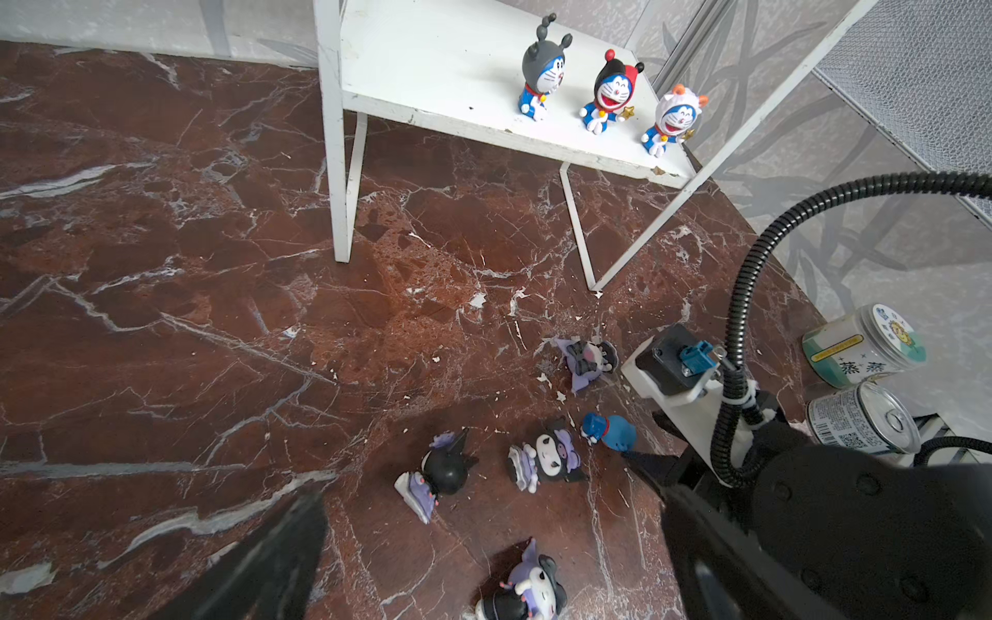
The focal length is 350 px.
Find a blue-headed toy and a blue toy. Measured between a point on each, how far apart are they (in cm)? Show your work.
Blue-headed toy: at (542, 65), depth: about 23.0 cm
Blue toy: at (615, 431), depth: about 32.9 cm
Difference across the image: about 27.2 cm
Depth difference = 32.9 - 23.0 = 9.9 cm
Straight-line distance = sqrt(difference across the image^2 + depth difference^2) = sqrt(27.2^2 + 9.9^2) = 28.9 cm
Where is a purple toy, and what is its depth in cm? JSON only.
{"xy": [532, 597], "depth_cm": 22.8}
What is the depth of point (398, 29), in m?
0.262
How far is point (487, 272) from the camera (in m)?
0.391
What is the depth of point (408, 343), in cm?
32.2
